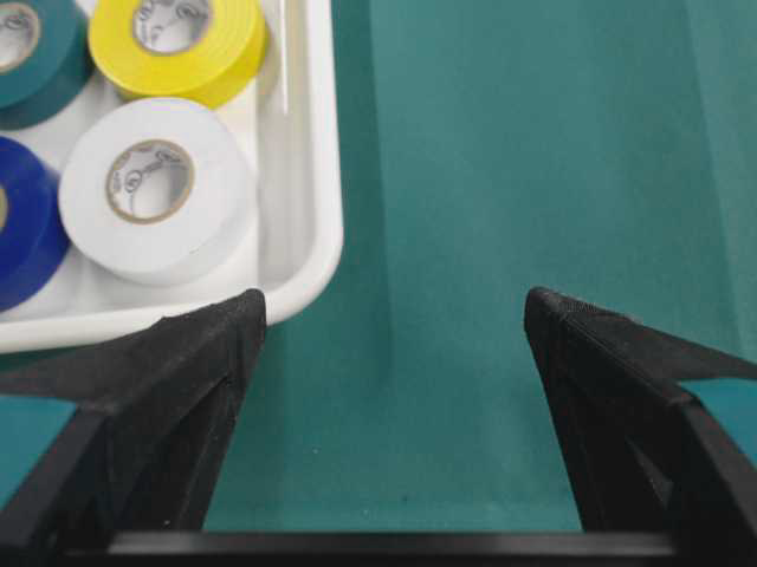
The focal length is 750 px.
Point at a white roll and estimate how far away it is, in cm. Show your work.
Location: (159, 186)
Edge pixels: (76, 244), (235, 144)
Apparent size = √((235 − 76)² + (244 − 144)²) = 188 px
Real size ≈ 7.3 cm
Depth = focal length × real size ÷ apparent size = 750 × 7.3 ÷ 188 = 29.1 cm
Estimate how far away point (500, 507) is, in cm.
25.6
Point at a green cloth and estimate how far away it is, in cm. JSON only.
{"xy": [32, 422], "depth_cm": 9.3}
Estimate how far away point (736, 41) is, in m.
0.299
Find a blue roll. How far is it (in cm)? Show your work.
Location: (32, 235)
Edge pixels: (34, 156), (34, 293)
Apparent size = 293 − 156 = 137 px
Real size ≈ 5.6 cm
Depth = focal length × real size ÷ apparent size = 750 × 5.6 ÷ 137 = 30.7 cm
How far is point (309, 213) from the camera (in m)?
0.272
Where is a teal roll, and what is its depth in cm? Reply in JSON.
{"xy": [45, 62], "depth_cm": 32.0}
